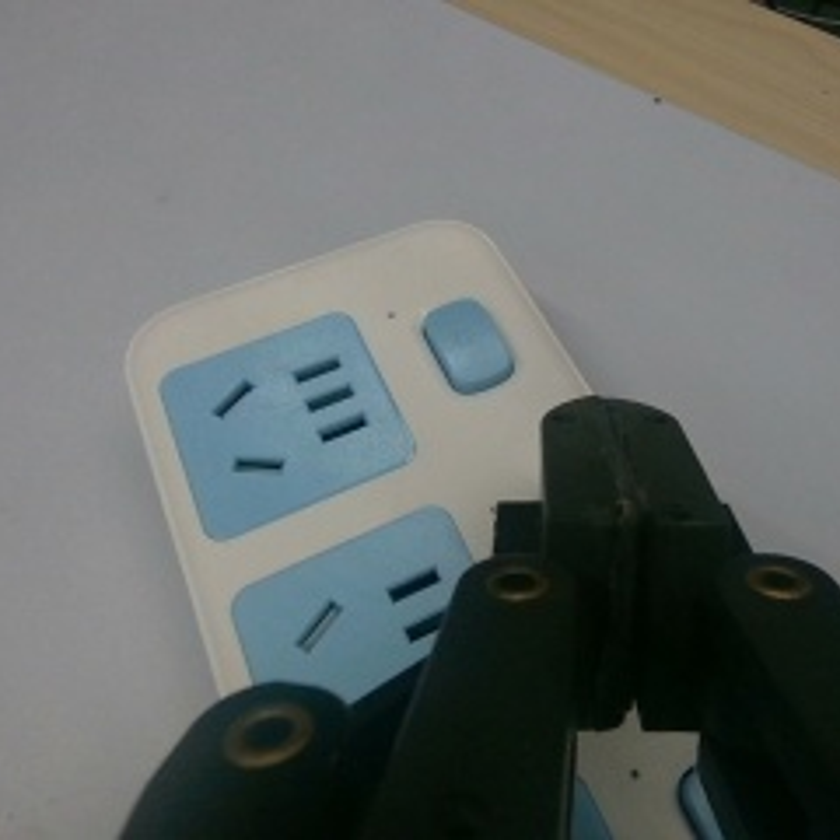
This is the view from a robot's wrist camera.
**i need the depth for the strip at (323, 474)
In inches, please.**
Roughly 4.7 inches.

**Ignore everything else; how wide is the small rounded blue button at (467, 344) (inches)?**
I'd put it at 0.5 inches.

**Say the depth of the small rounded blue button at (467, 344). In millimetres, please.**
130 millimetres or so.

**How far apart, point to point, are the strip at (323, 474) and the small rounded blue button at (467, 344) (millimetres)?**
My estimate is 32 millimetres.

